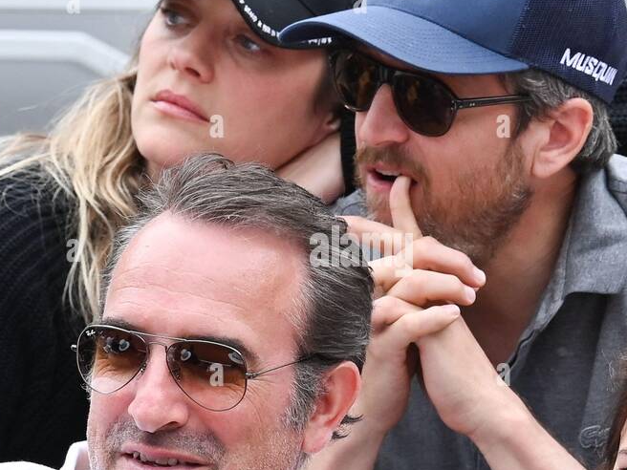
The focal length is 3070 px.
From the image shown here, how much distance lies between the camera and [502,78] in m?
4.79

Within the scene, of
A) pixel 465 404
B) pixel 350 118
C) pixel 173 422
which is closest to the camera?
pixel 173 422

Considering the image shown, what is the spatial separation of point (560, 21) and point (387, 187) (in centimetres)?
38

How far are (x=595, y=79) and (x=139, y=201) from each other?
0.82 meters

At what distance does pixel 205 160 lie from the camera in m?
3.73

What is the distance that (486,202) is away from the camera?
4803mm

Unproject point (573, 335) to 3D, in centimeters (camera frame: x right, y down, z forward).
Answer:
(41, 16, 481)

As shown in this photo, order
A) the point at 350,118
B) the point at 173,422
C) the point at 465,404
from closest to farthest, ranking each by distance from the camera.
the point at 173,422 < the point at 465,404 < the point at 350,118

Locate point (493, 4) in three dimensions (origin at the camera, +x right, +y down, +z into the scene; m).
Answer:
(0.28, -0.36, 4.77)

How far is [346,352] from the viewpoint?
11.8ft

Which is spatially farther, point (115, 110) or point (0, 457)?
point (115, 110)

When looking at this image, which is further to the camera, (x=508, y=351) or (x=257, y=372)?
(x=508, y=351)

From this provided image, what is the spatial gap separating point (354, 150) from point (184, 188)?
1.64 m

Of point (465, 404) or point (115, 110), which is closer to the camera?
point (465, 404)

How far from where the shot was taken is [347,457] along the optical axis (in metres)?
4.48

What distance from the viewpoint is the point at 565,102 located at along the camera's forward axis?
485cm

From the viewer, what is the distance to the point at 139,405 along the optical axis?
9.89 ft

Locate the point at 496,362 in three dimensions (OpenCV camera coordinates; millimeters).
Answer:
(294, 205, 4926)

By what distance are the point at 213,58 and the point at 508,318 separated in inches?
25.1

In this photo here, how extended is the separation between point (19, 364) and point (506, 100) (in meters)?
0.89

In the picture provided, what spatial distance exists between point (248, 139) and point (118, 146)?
22 cm

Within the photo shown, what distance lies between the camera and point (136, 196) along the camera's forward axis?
186 inches

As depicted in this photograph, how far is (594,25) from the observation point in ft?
16.1
